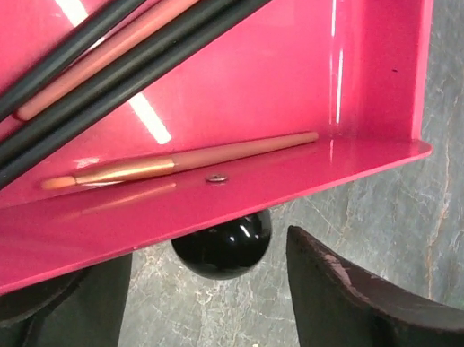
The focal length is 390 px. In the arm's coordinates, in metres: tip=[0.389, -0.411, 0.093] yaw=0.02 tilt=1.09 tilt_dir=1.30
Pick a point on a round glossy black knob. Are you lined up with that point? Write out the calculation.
Round glossy black knob: pixel (222, 242)
Going straight down, the gripper lands at: (207, 235)
Offset right in the picture ≈ -0.018 m (measured parallel to the ground, though from here the point appears right of the landing spot)
Offset up in the picture ≈ -0.003 m
Picture right, in the arm's axes = (cos(yaw), sin(yaw)) = (cos(0.02), sin(0.02)) = (1.000, 0.020)
Picture up, in the arm's axes = (-sin(yaw), cos(yaw)) = (-0.020, 1.000)
Move = offset right × picture right + offset up × picture up = -0.018 × (1.000, 0.020) + (-0.003) × (-0.020, 1.000) = (-0.018, -0.003) m
New position = tip + move = (0.389, -0.411) + (-0.018, -0.003) = (0.371, -0.414) m
Length of the move = √((-0.018)² + (-0.003)²) = 0.018 m
Lined up (within 0.02 m)? 0.018 < 0.02, so yes
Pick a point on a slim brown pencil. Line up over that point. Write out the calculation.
Slim brown pencil: pixel (185, 160)
Going straight down, the gripper lands at: (207, 235)
Offset right in the picture ≈ -0.023 m
Offset up in the picture ≈ 0.021 m
Picture right, in the arm's axes = (cos(yaw), sin(yaw)) = (cos(0.02), sin(0.02)) = (1.000, 0.020)
Picture up, in the arm's axes = (-sin(yaw), cos(yaw)) = (-0.020, 1.000)
Move = offset right × picture right + offset up × picture up = -0.023 × (1.000, 0.020) + 0.021 × (-0.020, 1.000) = (-0.023, 0.021) m
New position = tip + move = (0.389, -0.411) + (-0.023, 0.021) = (0.366, -0.390) m
Length of the move = √((-0.023)² + 0.021²) = 0.031 m
Already lined up (within 0.02 m)? 0.031 ≥ 0.02, so no
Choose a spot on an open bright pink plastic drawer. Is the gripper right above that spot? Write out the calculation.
Open bright pink plastic drawer: pixel (50, 230)
Going straight down, the gripper lands at: (207, 235)
Offset right in the picture ≈ -0.060 m
Offset up in the picture ≈ 0.000 m
Picture right, in the arm's axes = (cos(yaw), sin(yaw)) = (cos(0.02), sin(0.02)) = (1.000, 0.020)
Picture up, in the arm's axes = (-sin(yaw), cos(yaw)) = (-0.020, 1.000)
Move = offset right × picture right + offset up × picture up = -0.060 × (1.000, 0.020) + 0.000 × (-0.020, 1.000) = (-0.060, -0.001) m
New position = tip + move = (0.389, -0.411) + (-0.060, -0.001) = (0.329, -0.412) m
Length of the move = √((-0.060)² + (-0.001)²) = 0.060 m
Lined up (within 0.02 m)? 0.060 ≥ 0.02, so no
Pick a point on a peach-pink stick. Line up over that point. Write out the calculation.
Peach-pink stick: pixel (122, 42)
Going straight down, the gripper lands at: (207, 235)
Offset right in the picture ≈ -0.045 m
Offset up in the picture ≈ 0.050 m
Picture right, in the arm's axes = (cos(yaw), sin(yaw)) = (cos(0.02), sin(0.02)) = (1.000, 0.020)
Picture up, in the arm's axes = (-sin(yaw), cos(yaw)) = (-0.020, 1.000)
Move = offset right × picture right + offset up × picture up = -0.045 × (1.000, 0.020) + 0.050 × (-0.020, 1.000) = (-0.046, 0.049) m
New position = tip + move = (0.389, -0.411) + (-0.046, 0.049) = (0.343, -0.362) m
Length of the move = √((-0.046)² + 0.049²) = 0.067 m
Already lined up (within 0.02 m)? 0.067 ≥ 0.02, so no
